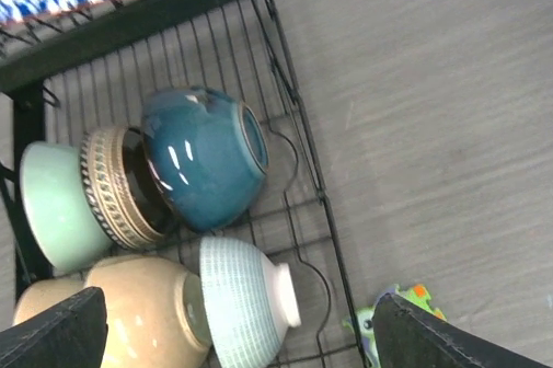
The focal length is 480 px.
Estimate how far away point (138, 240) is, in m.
0.39
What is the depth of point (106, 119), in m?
0.53
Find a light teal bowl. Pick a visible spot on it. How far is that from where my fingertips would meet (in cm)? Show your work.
Where the fingertips would meet: pixel (238, 303), depth ≈ 14.9 cm
Light teal bowl: pixel (71, 239), depth ≈ 38.8 cm
Forward = object depth - fingertip depth = 38.8 - 14.9 = 23.9 cm
Right of the fingertips ≈ -14.2 cm
Down from the fingertips ≈ -2.3 cm
Distance = √(forward² + right² + down²) = √(23.9² + (-14.2)² + (-2.3)²) = 27.9 cm
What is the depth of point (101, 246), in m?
0.41
